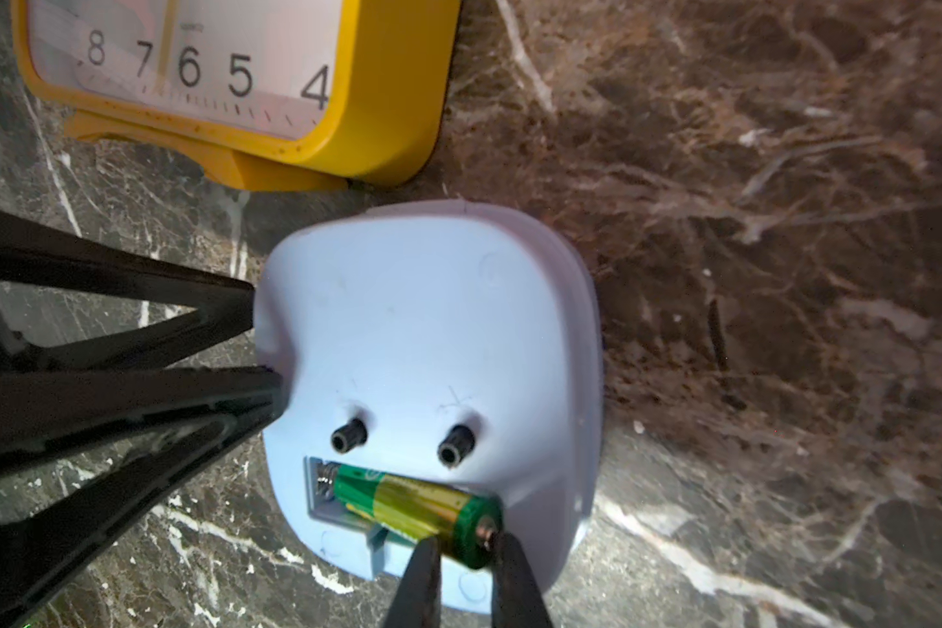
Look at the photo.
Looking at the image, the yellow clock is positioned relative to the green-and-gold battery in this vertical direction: up.
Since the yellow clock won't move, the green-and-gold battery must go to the left in the image to meet it.
